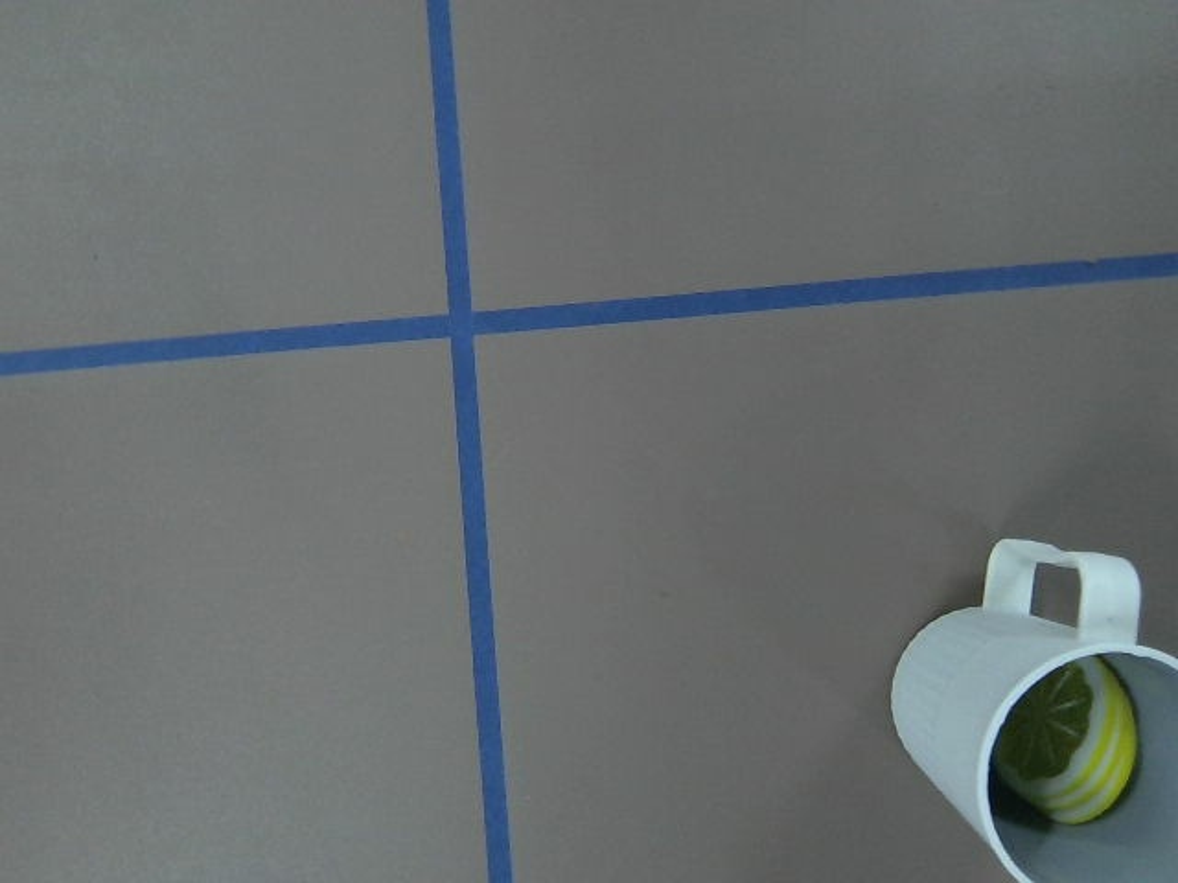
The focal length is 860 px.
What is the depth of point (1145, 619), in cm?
35.2
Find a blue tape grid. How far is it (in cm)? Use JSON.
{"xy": [464, 322], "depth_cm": 36.9}
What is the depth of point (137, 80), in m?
0.379
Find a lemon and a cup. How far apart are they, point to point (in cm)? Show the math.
Lemon: pixel (1064, 753), depth ≈ 30.2 cm
Cup: pixel (980, 657), depth ≈ 29.2 cm
Difference in the image plane ≈ 5.0 cm
Depth difference = 30.2 − 29.2 = 1.0 cm
Distance = √(difference in the image plane² + depth difference²) = √(5.0² + 1.0²) = 5.1 cm
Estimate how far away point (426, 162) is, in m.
0.372
